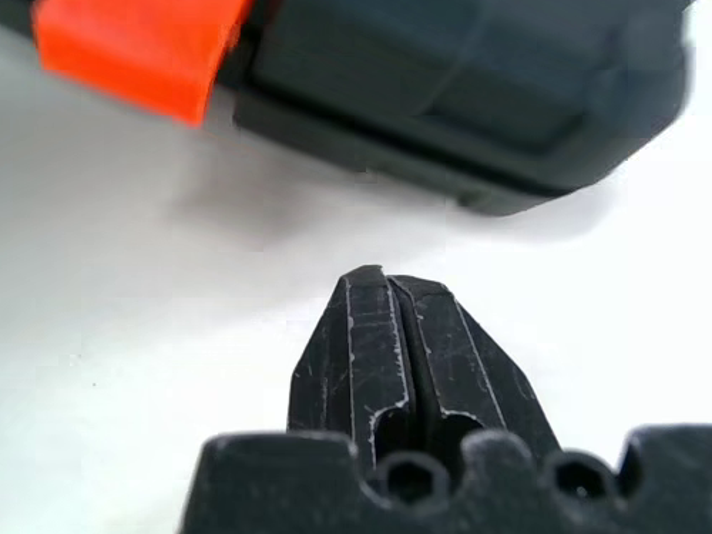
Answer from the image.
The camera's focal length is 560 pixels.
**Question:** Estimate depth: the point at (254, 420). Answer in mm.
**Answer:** 144 millimeters

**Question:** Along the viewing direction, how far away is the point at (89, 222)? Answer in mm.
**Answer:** 143 millimeters

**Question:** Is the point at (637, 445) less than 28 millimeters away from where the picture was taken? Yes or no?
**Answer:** No

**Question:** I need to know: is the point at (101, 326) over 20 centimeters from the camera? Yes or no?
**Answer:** No

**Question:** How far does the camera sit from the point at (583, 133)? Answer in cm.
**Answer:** 12.6 centimeters

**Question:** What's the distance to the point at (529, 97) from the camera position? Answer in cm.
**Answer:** 11.9 centimeters

